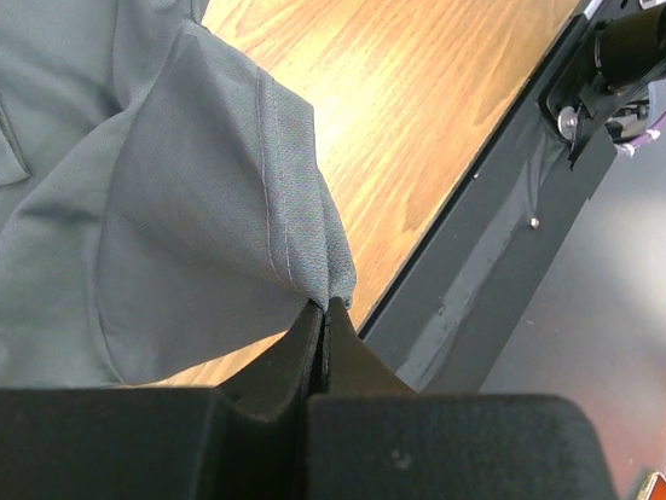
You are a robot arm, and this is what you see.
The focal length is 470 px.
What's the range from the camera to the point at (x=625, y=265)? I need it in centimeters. 49.1 centimeters
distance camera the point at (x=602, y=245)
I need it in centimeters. 46.8 centimeters
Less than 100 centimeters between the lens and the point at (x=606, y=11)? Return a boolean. true
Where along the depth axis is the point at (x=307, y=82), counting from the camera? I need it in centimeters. 30.1 centimeters
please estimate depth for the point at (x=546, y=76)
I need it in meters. 0.410 meters
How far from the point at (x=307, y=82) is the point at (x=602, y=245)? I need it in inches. 13.7 inches
